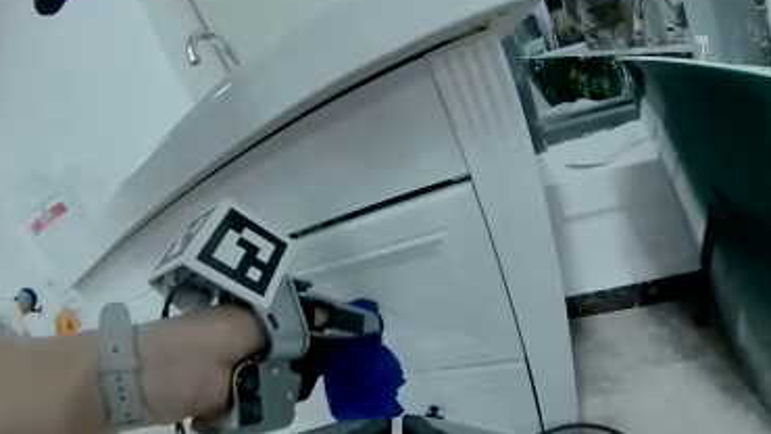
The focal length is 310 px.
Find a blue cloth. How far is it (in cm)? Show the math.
Location: (365, 378)
Edges: (323, 379), (403, 375)
Size in pixels = √((403 − 323)² + (379 − 375)²) = 80 px
True size ≈ 7.5 cm
Distance = focal length × true size / size in pixels = 310 × 7.5 / 80 = 29.1 cm
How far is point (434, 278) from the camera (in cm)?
29.5
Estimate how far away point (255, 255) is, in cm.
20.1
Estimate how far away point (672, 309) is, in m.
0.67
